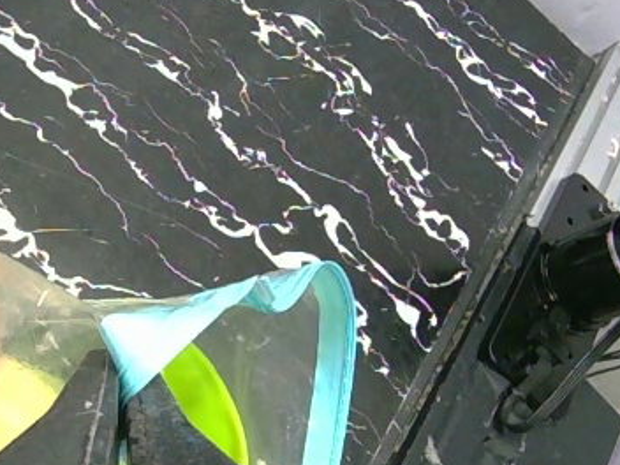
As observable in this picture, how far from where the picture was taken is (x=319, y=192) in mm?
502

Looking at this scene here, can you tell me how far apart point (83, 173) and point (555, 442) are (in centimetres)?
34.6

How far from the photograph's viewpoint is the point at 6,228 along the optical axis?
0.37m

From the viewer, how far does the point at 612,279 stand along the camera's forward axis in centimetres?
51.8

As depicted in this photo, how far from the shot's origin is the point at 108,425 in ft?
0.38

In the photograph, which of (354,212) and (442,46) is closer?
(354,212)

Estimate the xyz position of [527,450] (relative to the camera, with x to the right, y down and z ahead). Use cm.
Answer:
(13.2, 13.7, 51.1)

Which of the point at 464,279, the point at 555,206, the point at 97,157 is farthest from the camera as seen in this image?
the point at 555,206

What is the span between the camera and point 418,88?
1.950ft

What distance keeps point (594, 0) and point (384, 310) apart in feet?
1.34

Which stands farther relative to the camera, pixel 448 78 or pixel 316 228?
pixel 448 78

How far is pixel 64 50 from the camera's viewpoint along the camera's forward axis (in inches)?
17.16

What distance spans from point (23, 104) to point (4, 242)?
3.33 inches

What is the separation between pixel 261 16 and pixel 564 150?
0.27m

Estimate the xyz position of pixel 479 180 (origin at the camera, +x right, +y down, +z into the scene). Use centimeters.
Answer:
(11.7, -3.6, 59.2)

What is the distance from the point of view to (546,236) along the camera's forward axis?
58.4 cm

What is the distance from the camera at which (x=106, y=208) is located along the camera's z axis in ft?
1.34

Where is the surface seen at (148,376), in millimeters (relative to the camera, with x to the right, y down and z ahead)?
(-26, 24, 123)

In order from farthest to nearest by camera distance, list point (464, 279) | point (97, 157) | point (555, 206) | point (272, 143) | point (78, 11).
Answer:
point (555, 206) → point (464, 279) → point (272, 143) → point (78, 11) → point (97, 157)

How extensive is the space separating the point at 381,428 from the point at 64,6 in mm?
314

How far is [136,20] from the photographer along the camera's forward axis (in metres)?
0.47

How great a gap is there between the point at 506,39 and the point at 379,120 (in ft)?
0.59
